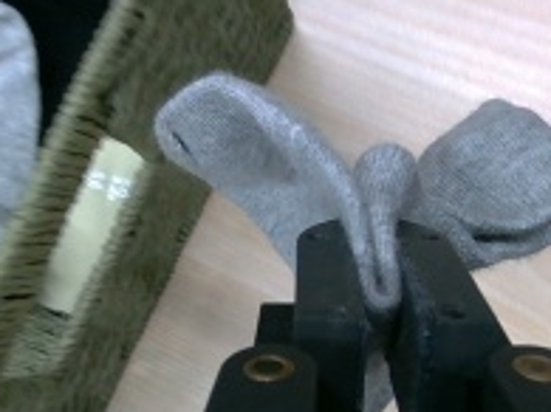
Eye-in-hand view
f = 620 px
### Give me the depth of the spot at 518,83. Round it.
about 10 inches

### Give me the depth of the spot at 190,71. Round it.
about 8 inches

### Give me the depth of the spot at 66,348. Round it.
about 8 inches

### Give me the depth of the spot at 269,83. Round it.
about 11 inches

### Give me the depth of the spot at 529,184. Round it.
about 5 inches

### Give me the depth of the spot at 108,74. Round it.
about 7 inches

